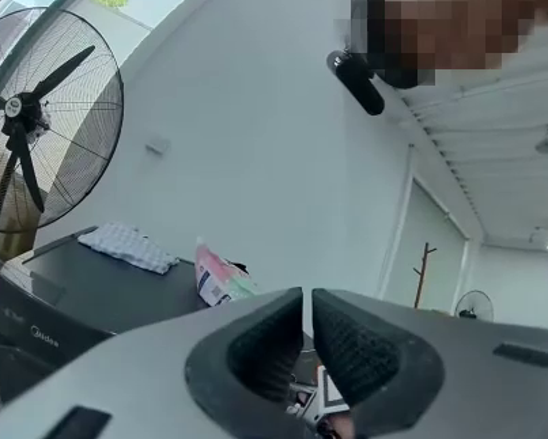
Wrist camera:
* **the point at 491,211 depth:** 2.850 m
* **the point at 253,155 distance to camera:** 1.181 m
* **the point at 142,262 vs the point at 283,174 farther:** The point at 283,174
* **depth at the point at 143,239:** 0.639 m
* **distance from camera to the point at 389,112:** 1.630 m
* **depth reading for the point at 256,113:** 1.147 m
